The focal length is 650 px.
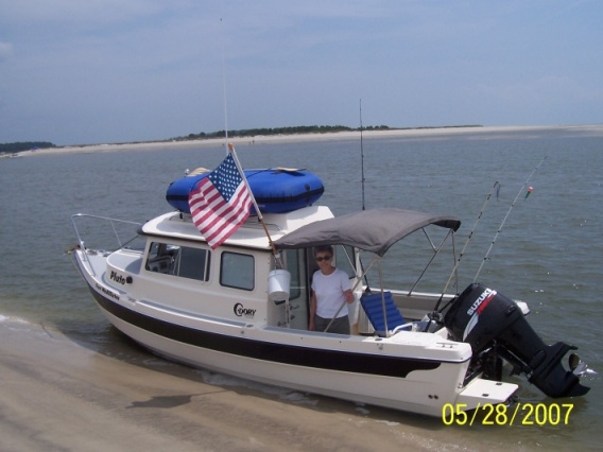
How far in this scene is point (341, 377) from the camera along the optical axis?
7.11 meters

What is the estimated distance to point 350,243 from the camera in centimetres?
674

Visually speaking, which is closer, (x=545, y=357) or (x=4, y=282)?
(x=545, y=357)

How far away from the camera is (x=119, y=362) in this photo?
9.33 meters

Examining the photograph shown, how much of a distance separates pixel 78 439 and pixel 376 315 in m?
3.33

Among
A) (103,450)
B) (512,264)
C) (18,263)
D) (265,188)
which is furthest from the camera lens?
(18,263)

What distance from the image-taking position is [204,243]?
318 inches

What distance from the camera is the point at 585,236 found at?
627 inches

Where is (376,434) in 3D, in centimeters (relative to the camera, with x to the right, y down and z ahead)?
(77, 214, 664)

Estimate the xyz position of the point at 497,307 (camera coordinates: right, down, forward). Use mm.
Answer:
(2090, 866, 6912)

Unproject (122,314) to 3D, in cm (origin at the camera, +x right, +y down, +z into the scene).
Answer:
(-253, 125, 919)

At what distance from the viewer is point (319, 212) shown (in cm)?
836

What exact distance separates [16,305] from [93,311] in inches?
77.7

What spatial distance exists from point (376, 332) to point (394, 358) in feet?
1.39

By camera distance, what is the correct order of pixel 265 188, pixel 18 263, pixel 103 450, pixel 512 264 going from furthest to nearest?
pixel 18 263, pixel 512 264, pixel 265 188, pixel 103 450

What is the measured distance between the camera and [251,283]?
769cm

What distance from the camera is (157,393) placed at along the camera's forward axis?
7945 mm

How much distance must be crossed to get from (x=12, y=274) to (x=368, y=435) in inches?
467

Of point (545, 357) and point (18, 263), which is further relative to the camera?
point (18, 263)

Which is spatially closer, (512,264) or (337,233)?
(337,233)

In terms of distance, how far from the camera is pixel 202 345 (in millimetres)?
8086

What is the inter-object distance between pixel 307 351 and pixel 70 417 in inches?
106

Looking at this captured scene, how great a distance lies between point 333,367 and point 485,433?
1707mm
